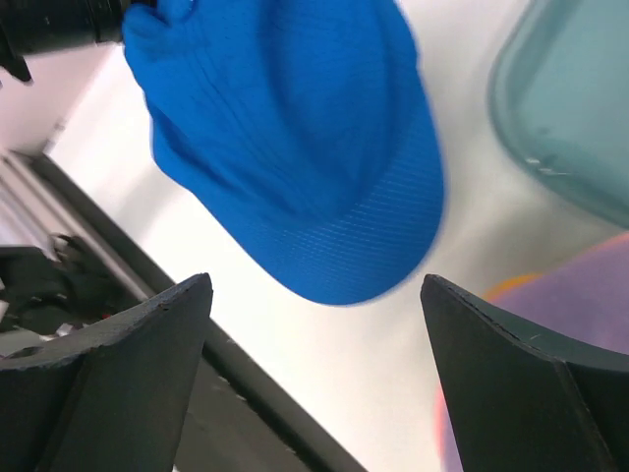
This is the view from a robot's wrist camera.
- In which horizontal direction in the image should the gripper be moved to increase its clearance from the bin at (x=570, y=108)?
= left
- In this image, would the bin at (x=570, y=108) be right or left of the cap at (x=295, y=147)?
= right
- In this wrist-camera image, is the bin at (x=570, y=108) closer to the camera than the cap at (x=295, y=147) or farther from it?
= farther
